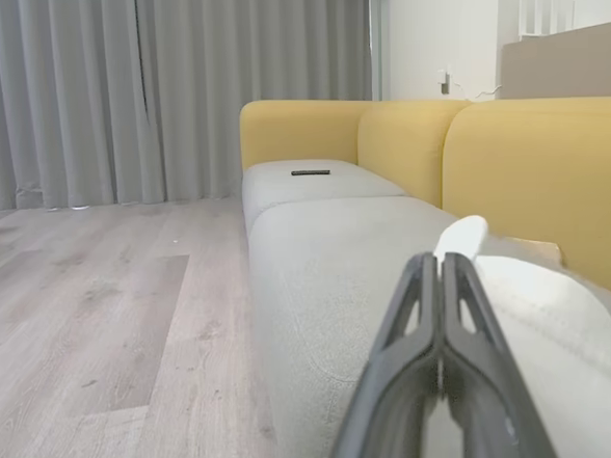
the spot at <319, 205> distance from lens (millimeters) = 1484
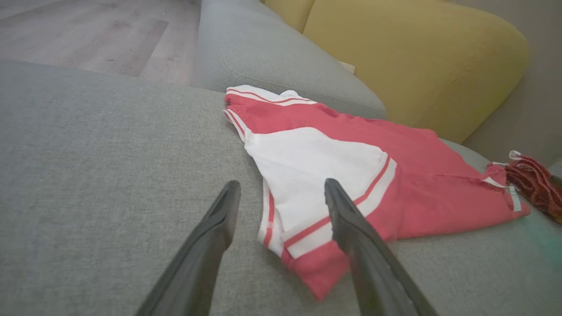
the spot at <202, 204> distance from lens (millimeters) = 140
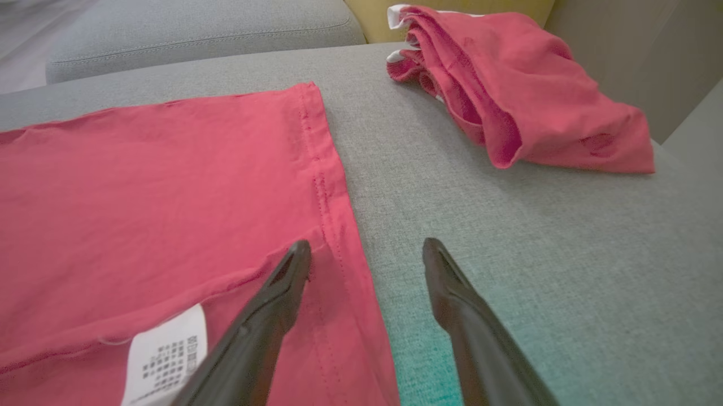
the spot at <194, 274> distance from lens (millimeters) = 119
